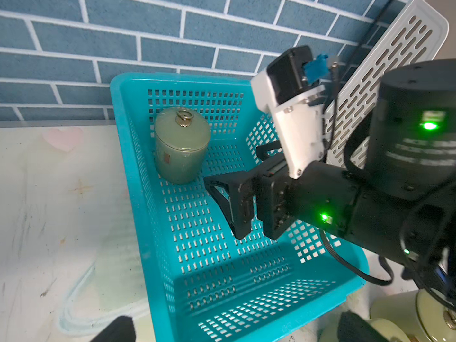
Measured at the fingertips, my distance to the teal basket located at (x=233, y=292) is 235 mm.
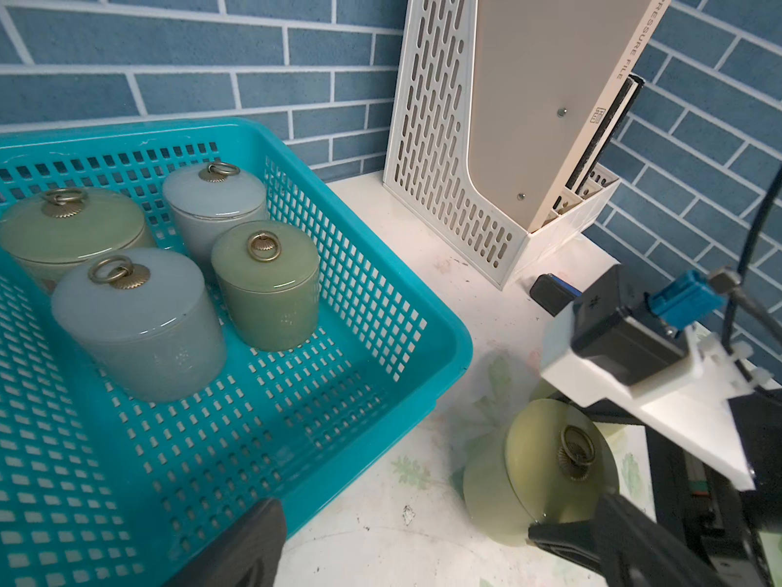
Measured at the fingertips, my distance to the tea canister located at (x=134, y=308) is 233 mm.
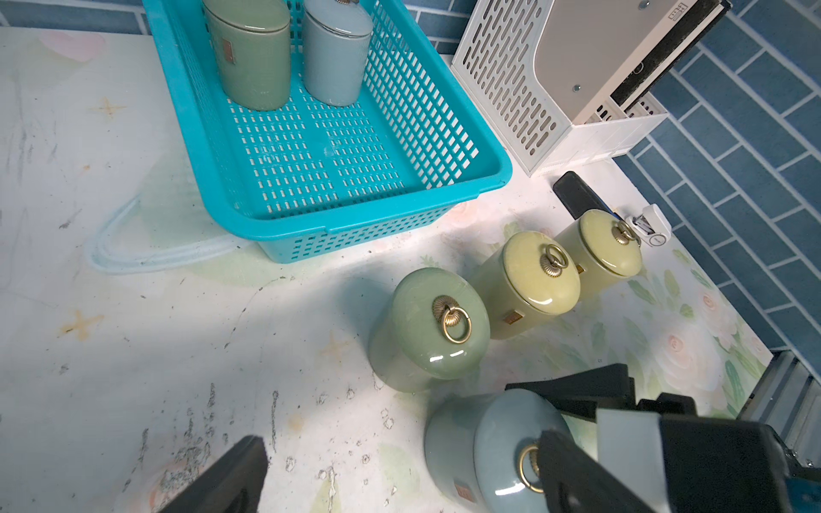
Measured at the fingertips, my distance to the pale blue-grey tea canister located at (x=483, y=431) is 108 mm.
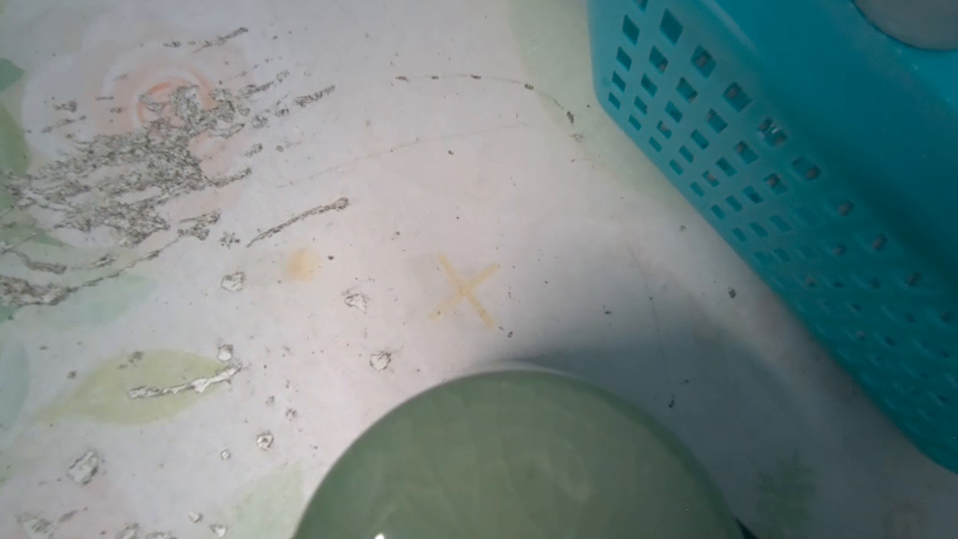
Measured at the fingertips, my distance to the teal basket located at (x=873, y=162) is 103 mm.
